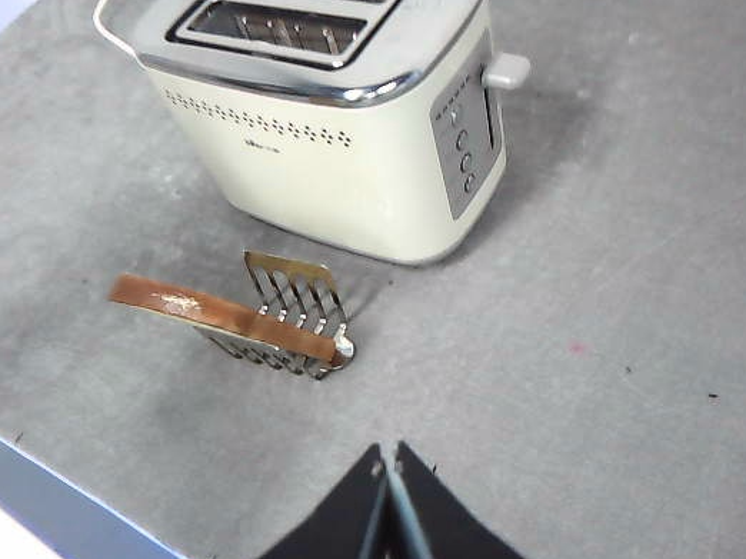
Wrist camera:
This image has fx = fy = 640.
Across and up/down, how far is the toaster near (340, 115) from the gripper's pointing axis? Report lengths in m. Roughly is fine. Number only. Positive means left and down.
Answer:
0.03, -0.06
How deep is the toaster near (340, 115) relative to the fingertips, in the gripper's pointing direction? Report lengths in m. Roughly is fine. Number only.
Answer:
0.31
